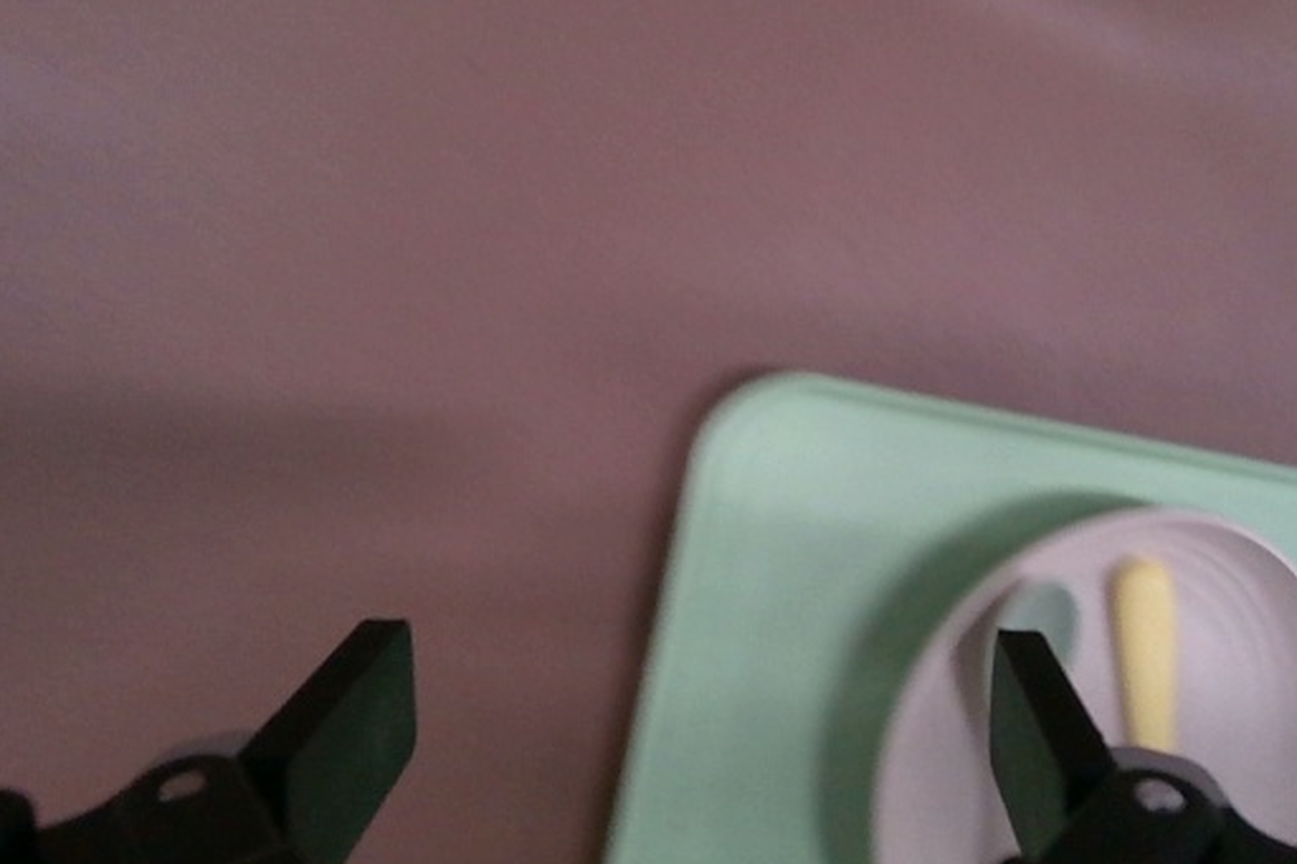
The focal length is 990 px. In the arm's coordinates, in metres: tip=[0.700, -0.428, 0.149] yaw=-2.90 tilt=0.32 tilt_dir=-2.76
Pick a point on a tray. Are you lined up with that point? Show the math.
Tray: pixel (844, 510)
Spot straight below the gripper: (586, 493)
Offset right in the image ≈ 0.085 m
Offset up in the image ≈ -0.012 m
Image right, in the arm's axes = (cos(yaw), sin(yaw)) = (cos(-2.90), sin(-2.90)) = (-0.971, -0.239)
Image up, in the arm's axes = (-sin(yaw), cos(yaw)) = (0.239, -0.971)
Move = offset right × image right + offset up × image up = 0.085 × (-0.971, -0.239) + (-0.012) × (0.239, -0.971) = (-0.085, -0.009) m
Target = tip + move = (0.700, -0.428) + (-0.085, -0.009) = (0.615, -0.437) m
Distance to move = √((-0.085)² + (-0.009)²) = 0.085 m
Lined up (within 0.02 m)? 0.085 ≥ 0.02, so no
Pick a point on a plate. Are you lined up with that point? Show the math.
Plate: pixel (1267, 700)
Spot straight below the gripper: (586, 493)
Offset right in the image ≈ 0.250 m
Offset up in the image ≈ -0.097 m
Image right, in the arm's axes = (cos(yaw), sin(yaw)) = (cos(-2.90), sin(-2.90)) = (-0.971, -0.239)
Image up, in the arm's axes = (-sin(yaw), cos(yaw)) = (0.239, -0.971)
Move = offset right × image right + offset up × image up = 0.250 × (-0.971, -0.239) + (-0.097) × (0.239, -0.971) = (-0.266, 0.034) m
Target = tip + move = (0.700, -0.428) + (-0.266, 0.034) = (0.434, -0.394) m
Distance to move = √((-0.266)² + 0.034²) = 0.268 m
Lined up (within 0.02 m)? 0.268 ≥ 0.02, so no
